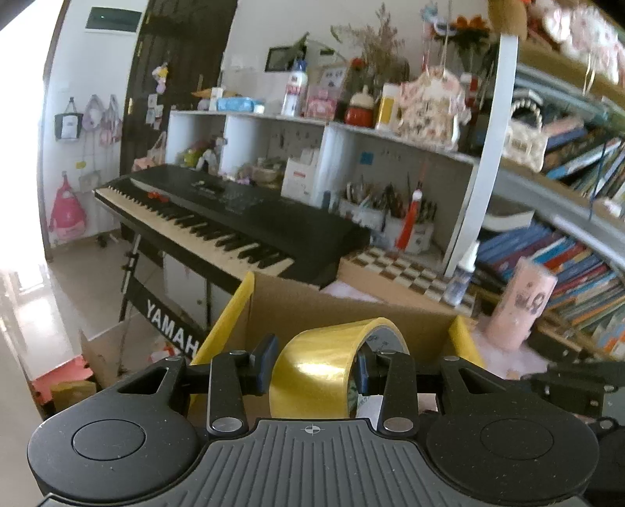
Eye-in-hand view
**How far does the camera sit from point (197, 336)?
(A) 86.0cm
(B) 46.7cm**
(A)

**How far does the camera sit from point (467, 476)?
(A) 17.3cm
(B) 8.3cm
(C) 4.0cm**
(C)

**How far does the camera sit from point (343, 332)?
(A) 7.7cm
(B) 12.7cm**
(B)

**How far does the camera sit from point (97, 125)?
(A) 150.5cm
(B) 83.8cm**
(A)

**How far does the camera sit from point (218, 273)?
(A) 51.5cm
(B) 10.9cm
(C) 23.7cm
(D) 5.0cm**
(A)

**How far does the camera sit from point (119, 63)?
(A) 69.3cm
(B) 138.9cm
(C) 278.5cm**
(B)

